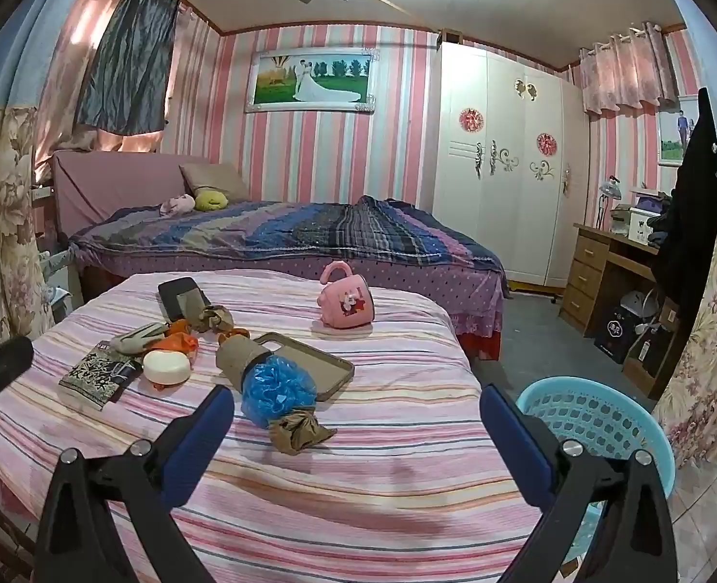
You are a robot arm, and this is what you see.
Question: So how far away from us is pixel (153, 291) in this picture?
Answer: 51 centimetres

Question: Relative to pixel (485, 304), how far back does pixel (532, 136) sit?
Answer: 101 centimetres

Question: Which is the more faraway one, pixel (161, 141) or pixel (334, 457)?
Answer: Pixel (161, 141)

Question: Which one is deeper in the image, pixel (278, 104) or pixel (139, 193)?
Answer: Pixel (278, 104)

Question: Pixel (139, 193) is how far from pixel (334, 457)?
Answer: 229 centimetres

